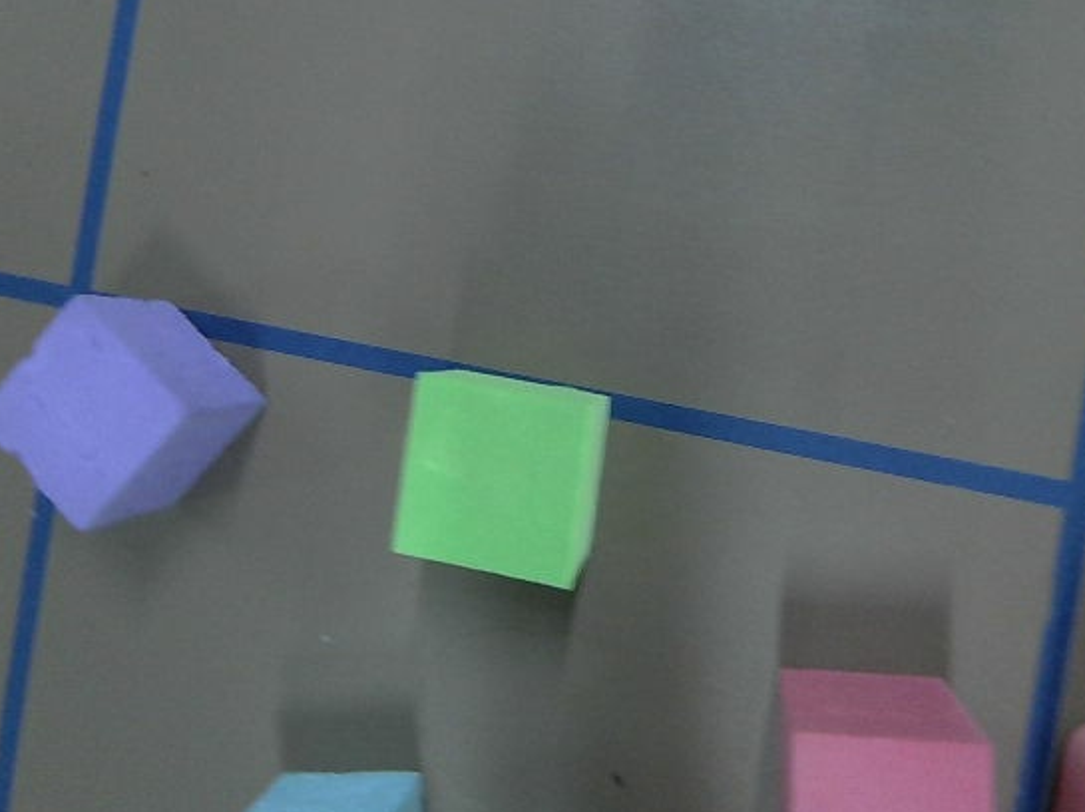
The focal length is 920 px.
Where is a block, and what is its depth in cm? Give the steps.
Pixel: (120, 406)
Endpoints: (37, 486), (194, 328)
Size in pixels = √((194 - 37)² + (486 - 328)²) = 223 px
Actual size ≈ 8.1 cm
Depth = focal length · actual size / size in pixels = 920 · 8.1 / 223 = 33.4 cm
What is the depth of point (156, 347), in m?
0.34
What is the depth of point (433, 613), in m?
0.37
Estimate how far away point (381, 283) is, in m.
0.37
